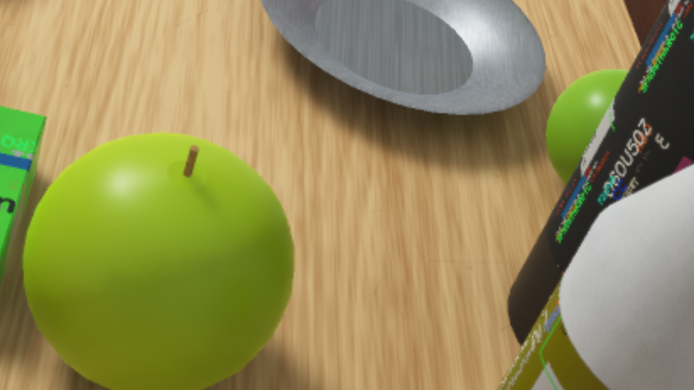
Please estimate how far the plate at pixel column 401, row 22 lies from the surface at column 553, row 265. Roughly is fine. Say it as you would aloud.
Eight inches
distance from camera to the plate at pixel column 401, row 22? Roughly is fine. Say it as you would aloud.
Twenty-three inches
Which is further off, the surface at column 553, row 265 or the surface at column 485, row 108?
The surface at column 485, row 108
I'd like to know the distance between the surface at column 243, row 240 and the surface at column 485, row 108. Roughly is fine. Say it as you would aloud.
Eight inches
